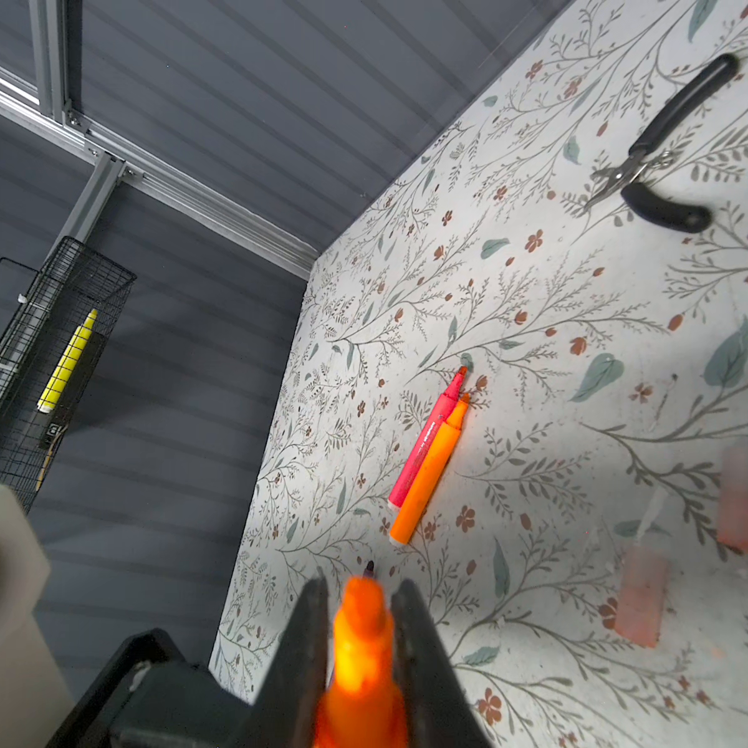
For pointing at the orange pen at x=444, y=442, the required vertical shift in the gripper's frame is down.
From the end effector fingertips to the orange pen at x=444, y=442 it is 231 mm.
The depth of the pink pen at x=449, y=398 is 327 mm.
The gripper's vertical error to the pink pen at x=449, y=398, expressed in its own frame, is 81 mm down.
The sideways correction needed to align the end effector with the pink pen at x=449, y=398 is 70 mm right.
